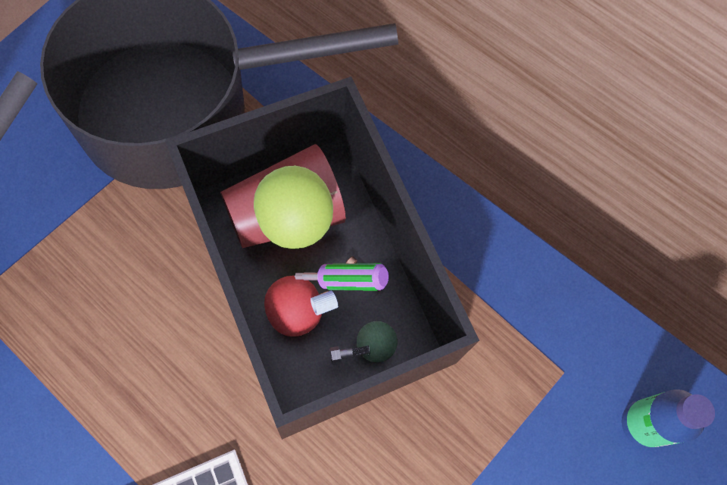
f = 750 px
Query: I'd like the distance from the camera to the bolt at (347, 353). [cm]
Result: 75.5
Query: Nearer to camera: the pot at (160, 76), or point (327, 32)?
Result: pot at (160, 76)
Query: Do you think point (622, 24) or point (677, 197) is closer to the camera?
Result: point (622, 24)
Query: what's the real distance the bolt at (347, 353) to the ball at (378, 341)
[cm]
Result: 3.4
